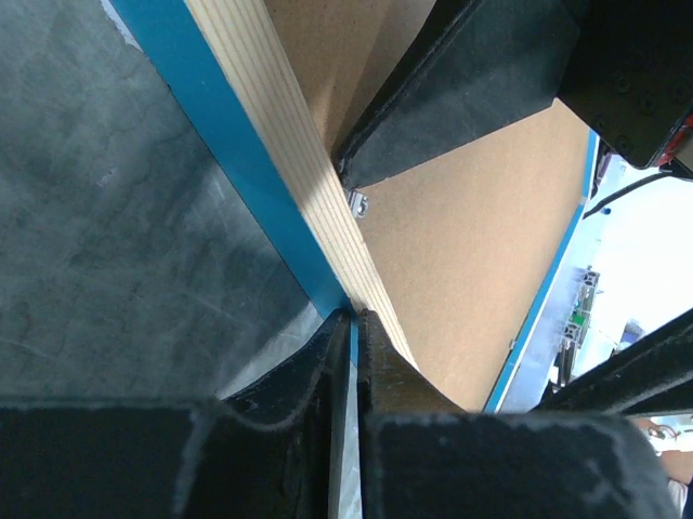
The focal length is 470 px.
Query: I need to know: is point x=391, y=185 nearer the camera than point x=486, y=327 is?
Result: Yes.
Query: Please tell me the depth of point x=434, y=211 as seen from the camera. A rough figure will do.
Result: It's about 204 mm away.
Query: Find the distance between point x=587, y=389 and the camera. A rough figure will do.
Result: Somewhere near 77 mm.
